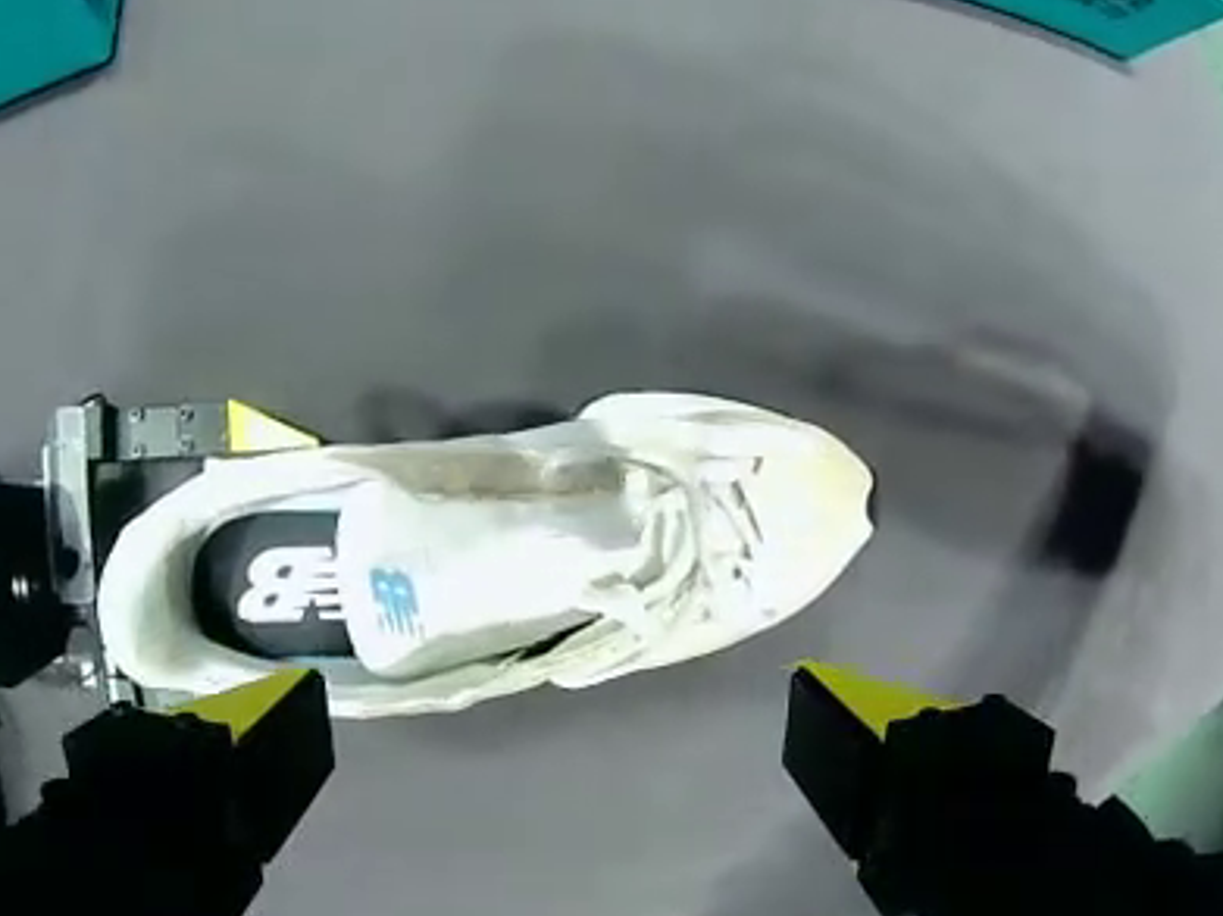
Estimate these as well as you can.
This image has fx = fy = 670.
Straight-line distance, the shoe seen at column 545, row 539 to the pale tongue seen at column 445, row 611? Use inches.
1.5 inches

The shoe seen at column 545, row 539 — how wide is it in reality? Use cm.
8.0 centimetres

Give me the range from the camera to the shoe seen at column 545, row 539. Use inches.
8.0 inches

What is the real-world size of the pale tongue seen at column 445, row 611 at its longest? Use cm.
8.3 centimetres

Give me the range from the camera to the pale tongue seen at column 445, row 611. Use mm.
198 millimetres

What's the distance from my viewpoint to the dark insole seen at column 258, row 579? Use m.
0.228 metres

